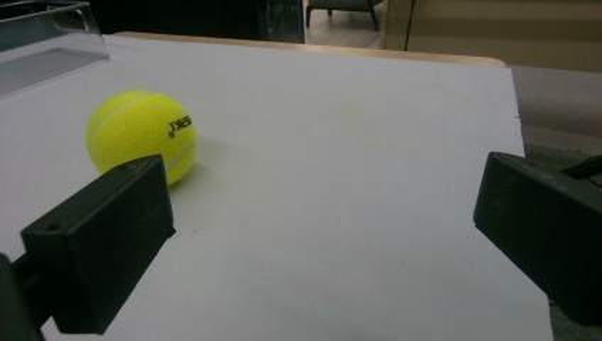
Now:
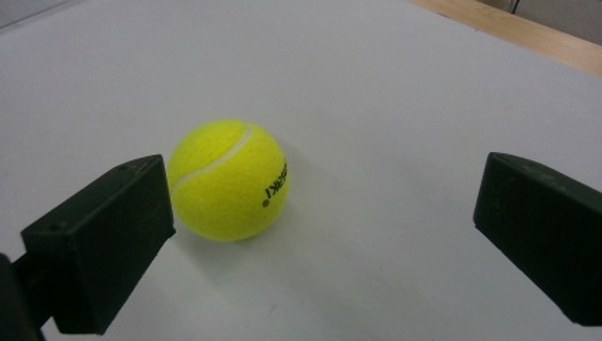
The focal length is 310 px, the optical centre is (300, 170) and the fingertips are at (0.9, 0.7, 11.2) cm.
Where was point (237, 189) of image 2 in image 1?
[143, 120]
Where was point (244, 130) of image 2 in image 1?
[146, 91]
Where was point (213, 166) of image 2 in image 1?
[122, 107]
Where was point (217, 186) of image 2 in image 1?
[126, 119]
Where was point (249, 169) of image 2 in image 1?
[152, 107]
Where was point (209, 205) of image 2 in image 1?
[120, 135]
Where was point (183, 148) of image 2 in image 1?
[97, 110]
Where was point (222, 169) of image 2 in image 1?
[129, 107]
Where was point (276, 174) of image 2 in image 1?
[178, 115]
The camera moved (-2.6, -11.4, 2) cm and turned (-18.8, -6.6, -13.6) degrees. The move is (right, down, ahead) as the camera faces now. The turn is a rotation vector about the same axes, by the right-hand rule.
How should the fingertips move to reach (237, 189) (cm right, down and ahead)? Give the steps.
Match in image 1: (143, 120)
Lens distortion: small
Corrected for the turn = (143, 120) rotated by (18.8, 6.6, 13.6) degrees = (198, -24)
Shift in y = -24 - 189 = -213 px
Pixels from centre = -24 - 170 = -194 px
Depth = (focal length * move down - pixels from centre * move ahead) / shift = (310 * (-11.4) - (-194) * 2) / (-213) = (-3534 - (-388)) / (-213) = -3146 / (-213) = 14.8 cm
Right of the camera = (x - centre x) * depth / focal length = (237 - 300) * 14.8 / 310 = -3.0 cm
Down from the camera = (y - centre y) * depth / focal length = (189 - 170) * 14.8 / 310 = 0.9 cm
From the fingertips = (right, down, depth) - fingertips = (-3.0, 0.9, 14.8) - (0.9, 0.7, 11.2) = (-3.9, 0.2, 3.6) cm
Would closing now pinch that exact spot? no
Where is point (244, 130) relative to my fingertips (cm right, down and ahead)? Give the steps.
Match in image 1: (146, 91)
Lens distortion: small
Corrected for the turn = (146, 91) rotated by (18.8, 6.6, 13.6) degrees = (204, -60)
Shift in y = -60 - 130 = -190 px
Pixels from centre = -60 - 170 = -230 px
Depth = (focal length * move down - pixels from centre * move ahead) / shift = (310 * (-11.4) - (-230) * 2) / (-190) = (-3534 - (-460)) / (-190) = -3074 / (-190) = 16.2 cm
Right of the camera = (x - centre x) * depth / focal length = (244 - 300) * 16.2 / 310 = -2.9 cm
Down from the camera = (y - centre y) * depth / focal length = (130 - 170) * 16.2 / 310 = -2.1 cm
From the fingertips = (right, down, depth) - fingertips = (-2.9, -2.1, 16.2) - (0.9, 0.7, 11.2) = (-3.8, -2.8, 5.0) cm
Would closing now pinch that exact spot? no
